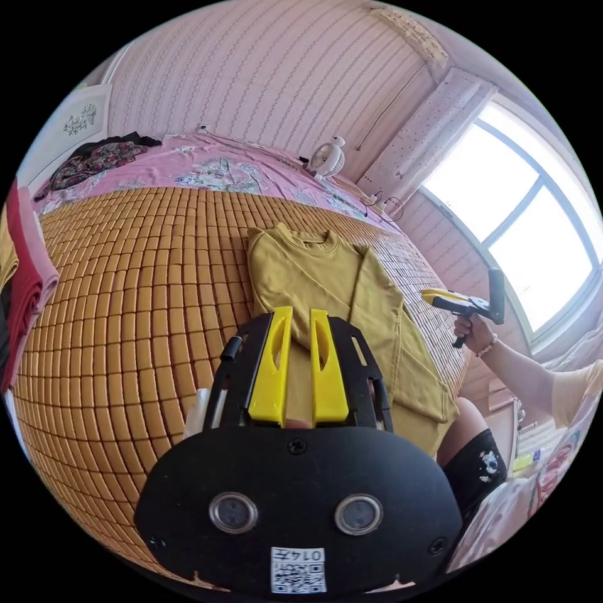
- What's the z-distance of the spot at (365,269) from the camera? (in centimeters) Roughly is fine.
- Its depth is about 50 centimeters.
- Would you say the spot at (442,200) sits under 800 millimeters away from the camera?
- no
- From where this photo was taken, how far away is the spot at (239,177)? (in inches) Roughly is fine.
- Roughly 22 inches from the viewpoint.
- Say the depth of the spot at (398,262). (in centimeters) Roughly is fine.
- That's 80 centimeters.
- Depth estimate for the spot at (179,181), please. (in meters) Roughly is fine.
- Close to 0.40 meters.
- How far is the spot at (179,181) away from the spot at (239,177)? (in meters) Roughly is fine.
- They're about 0.25 meters apart.
